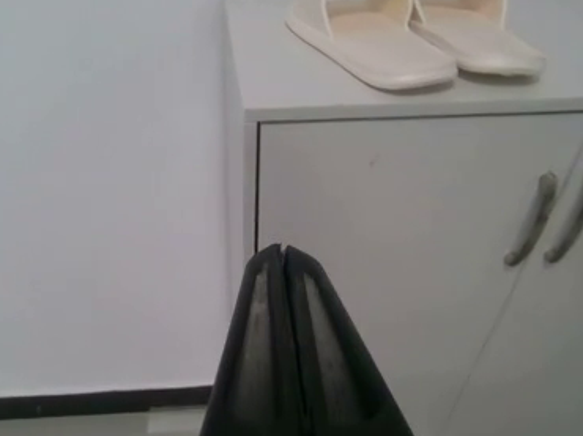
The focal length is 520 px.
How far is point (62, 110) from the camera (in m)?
0.568
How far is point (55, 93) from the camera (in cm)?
55.6
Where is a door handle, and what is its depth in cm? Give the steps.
Pixel: (534, 221)
Opposite edges: (514, 265), (554, 174)
Span in pixels = √((554 - 514)² + (265 - 174)²) = 99 px
Real span ≈ 7.9 cm
Depth = focal length × real span / span in pixels = 520 × 7.9 / 99 = 41.5 cm
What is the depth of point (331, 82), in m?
0.337
